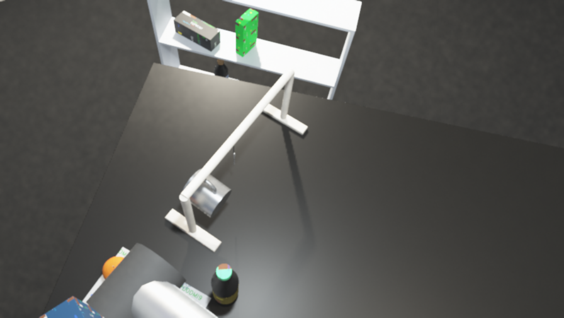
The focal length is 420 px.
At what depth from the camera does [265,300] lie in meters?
1.037

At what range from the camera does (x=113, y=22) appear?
2.646 m

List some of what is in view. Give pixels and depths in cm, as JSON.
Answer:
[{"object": "bottle", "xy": [225, 286], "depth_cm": 87.5}, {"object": "mug", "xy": [209, 195], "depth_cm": 99.4}]

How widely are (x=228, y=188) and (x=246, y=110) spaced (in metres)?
0.355

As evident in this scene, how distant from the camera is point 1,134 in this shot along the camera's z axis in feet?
7.220

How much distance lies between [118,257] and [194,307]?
0.530 meters

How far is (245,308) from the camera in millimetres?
1023

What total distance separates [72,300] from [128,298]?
12.15 inches

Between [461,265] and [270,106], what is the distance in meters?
0.705

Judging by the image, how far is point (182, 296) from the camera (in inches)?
22.36

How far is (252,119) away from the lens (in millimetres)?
1011

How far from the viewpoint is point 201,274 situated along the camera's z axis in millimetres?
1052

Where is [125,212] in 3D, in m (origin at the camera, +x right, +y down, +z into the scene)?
(-0.412, 0.140, 1.109)

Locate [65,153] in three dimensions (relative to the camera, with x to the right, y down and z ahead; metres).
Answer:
(-1.123, -0.031, 2.187)

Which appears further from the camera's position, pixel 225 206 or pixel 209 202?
pixel 225 206

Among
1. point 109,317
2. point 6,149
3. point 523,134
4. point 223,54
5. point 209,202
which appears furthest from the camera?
point 523,134

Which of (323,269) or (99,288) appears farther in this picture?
(323,269)

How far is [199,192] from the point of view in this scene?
39.19 inches
